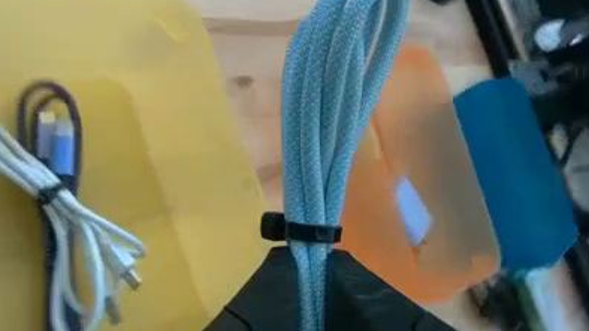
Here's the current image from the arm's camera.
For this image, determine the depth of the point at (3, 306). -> 193 millimetres
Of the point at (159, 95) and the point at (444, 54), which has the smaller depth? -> The point at (159, 95)
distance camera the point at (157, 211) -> 259 millimetres
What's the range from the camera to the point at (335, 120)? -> 102 millimetres
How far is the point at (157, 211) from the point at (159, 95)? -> 63 millimetres
